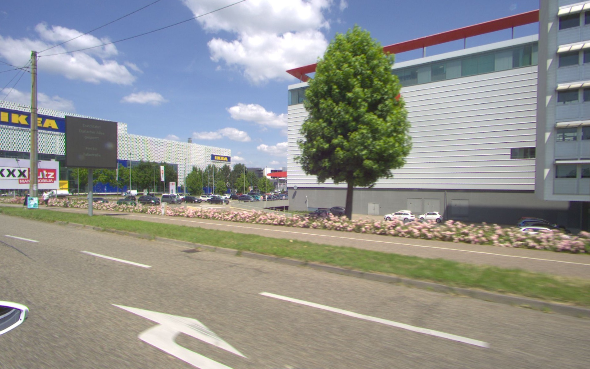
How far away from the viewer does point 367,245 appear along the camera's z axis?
8.43 m

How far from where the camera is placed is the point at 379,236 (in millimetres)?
10489

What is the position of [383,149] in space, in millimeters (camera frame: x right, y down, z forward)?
(3282, -1440, 11278)

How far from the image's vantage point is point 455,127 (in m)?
48.5

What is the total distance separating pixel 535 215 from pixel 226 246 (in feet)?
165

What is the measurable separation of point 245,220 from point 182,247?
6.74 metres

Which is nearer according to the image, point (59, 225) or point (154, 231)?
point (154, 231)

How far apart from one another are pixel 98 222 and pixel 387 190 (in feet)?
159

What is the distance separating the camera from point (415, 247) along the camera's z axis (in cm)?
822

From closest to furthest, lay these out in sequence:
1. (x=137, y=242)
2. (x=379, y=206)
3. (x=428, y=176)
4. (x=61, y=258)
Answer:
1. (x=61, y=258)
2. (x=137, y=242)
3. (x=428, y=176)
4. (x=379, y=206)

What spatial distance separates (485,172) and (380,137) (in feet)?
141

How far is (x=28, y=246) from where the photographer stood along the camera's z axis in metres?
8.41

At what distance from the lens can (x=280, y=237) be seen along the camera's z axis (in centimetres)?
997

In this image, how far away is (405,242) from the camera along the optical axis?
363 inches

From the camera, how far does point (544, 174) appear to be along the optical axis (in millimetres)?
29956

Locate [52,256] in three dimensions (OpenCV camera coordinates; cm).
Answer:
(-564, 149, 700)

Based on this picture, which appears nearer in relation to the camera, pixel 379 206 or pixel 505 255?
pixel 505 255

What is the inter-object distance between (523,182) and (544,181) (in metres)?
16.3

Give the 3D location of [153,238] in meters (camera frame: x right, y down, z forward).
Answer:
(-4.72, 1.55, 10.06)

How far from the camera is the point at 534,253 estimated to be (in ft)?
24.9

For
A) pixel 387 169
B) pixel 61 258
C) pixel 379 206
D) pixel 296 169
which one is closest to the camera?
pixel 61 258

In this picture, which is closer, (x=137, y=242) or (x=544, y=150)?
(x=137, y=242)

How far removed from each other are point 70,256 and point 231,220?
901cm
